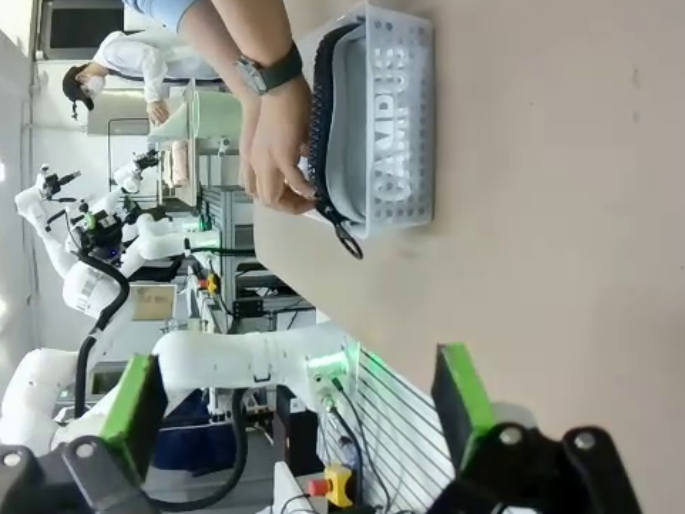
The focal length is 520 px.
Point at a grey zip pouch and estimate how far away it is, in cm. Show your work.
Pixel: (348, 130)
Endpoints: (336, 29), (336, 235)
Size in pixels = 235 - 29 = 206 px
Real size: about 19.7 cm
Depth = focal length * real size / size in pixels = 520 * 19.7 / 206 = 49.7 cm
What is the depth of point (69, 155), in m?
5.46
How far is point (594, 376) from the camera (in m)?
0.28
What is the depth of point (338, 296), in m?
0.71
